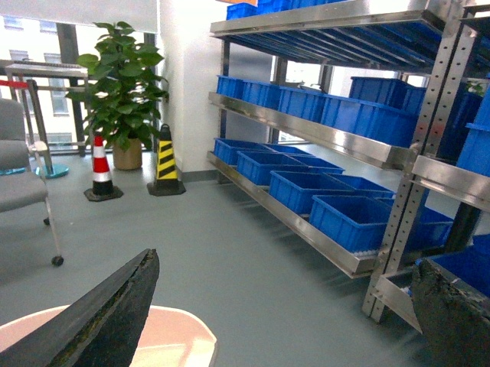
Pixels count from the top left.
Which way must you shift to be aligned with the tray at (164, 341): left or right? left
what is distance of the tray at (164, 341) to the camera roughly 25.9 cm
on the wrist cam picture how far up or down is the tray at (164, 341) from where the fingers aim 17.0 cm down
